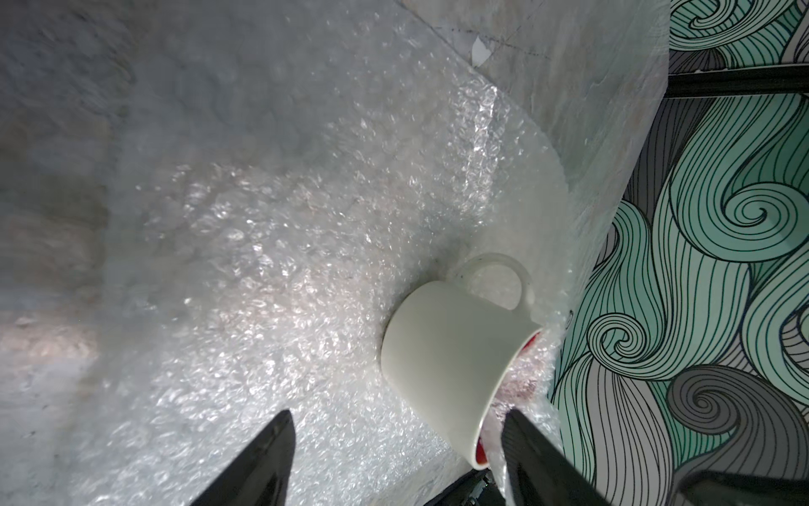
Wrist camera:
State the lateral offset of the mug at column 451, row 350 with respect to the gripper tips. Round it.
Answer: Right: 1 inch.
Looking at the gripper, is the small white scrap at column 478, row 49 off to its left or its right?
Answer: Right.
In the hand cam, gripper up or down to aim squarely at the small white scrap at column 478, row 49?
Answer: Up.
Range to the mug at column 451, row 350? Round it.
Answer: Roughly 6 inches.
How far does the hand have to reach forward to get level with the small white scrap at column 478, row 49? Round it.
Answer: Roughly 6 inches.
